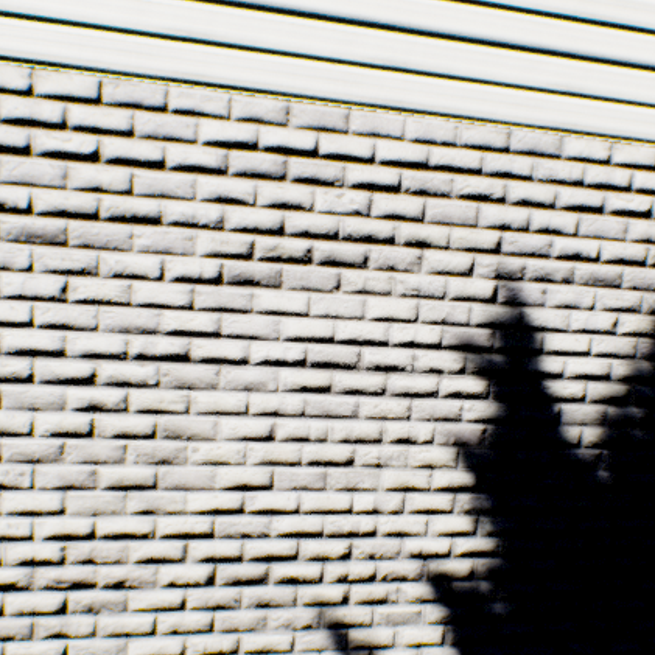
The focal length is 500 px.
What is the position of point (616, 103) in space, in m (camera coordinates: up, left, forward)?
(1.07, -1.40, 2.33)

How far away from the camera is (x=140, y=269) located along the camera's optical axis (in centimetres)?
226

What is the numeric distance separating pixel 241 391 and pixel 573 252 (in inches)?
67.7

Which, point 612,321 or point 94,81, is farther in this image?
point 612,321

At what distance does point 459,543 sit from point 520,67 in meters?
2.30

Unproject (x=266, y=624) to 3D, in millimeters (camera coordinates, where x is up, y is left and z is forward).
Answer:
(-1436, 287, 2353)

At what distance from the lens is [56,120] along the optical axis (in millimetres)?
2225

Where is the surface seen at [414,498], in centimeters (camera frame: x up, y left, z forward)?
(-84, -43, 236)

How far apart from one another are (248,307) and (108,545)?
1.25 metres

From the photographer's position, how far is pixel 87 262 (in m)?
2.25

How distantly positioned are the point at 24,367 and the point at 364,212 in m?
1.61

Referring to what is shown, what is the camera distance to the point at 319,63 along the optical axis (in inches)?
89.1

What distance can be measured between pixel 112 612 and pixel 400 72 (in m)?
2.77

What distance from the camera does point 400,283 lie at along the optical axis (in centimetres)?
232

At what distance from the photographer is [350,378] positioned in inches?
91.6

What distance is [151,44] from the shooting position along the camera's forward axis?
2230mm

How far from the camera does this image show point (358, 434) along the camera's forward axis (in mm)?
2339

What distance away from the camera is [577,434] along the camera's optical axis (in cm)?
239

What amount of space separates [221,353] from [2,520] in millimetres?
1182
